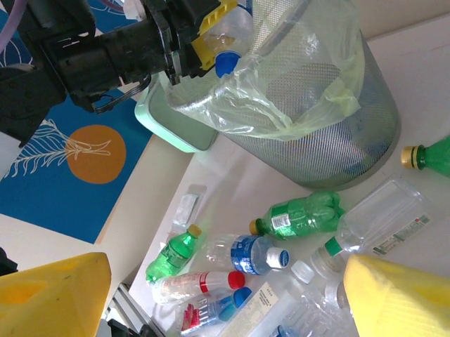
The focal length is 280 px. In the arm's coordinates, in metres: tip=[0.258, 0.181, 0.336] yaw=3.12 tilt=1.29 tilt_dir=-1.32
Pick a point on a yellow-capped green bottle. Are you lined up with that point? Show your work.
Yellow-capped green bottle: at (419, 157)
Going straight down, the gripper lands: below the image
Error right in the image ≈ 0.071 m
Error up in the image ≈ 0.203 m
Image right, in the arm's axes = (cos(yaw), sin(yaw)) = (cos(3.12), sin(3.12)) = (-1.000, 0.022)
Image up, in the arm's axes = (-sin(yaw), cos(yaw)) = (-0.022, -1.000)
Move = error right * image right + error up * image up = 0.071 * (-1.000, 0.022) + 0.203 * (-0.022, -1.000) = (-0.075, -0.201) m
New position = tip + move = (0.258, 0.181) + (-0.075, -0.201) = (0.183, -0.020) m
Length of the move = sqrt((-0.075)^2 + (-0.201)^2) = 0.215 m
Lined up (within 0.02 m)? 0.215 >= 0.02, so no
